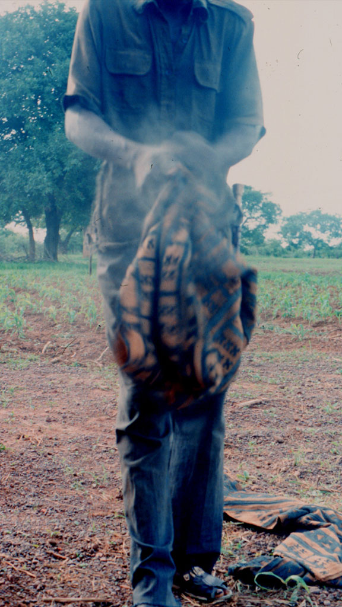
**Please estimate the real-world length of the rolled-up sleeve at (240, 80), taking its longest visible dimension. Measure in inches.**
Estimated 10.6 in.

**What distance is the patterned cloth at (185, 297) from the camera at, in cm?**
The patterned cloth at (185, 297) sits about 179.4 cm away.

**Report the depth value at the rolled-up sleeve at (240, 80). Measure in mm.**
Approximately 2077 mm.

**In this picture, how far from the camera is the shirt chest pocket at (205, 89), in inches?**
Approximately 79.6 in.

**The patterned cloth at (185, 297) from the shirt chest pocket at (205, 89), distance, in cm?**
Straight line: 57.3 cm.

